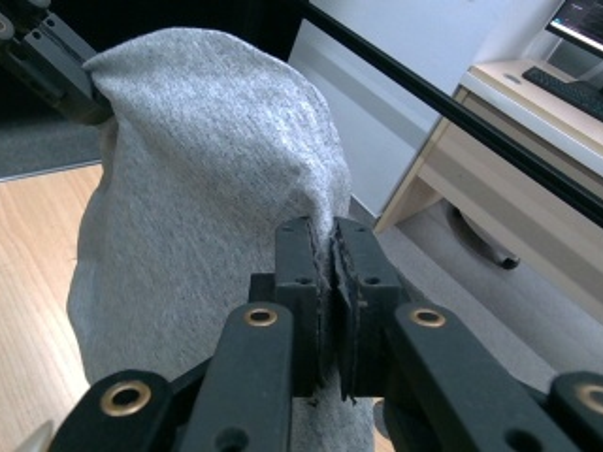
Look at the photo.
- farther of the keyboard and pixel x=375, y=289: the keyboard
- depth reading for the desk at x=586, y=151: 110.9 centimetres
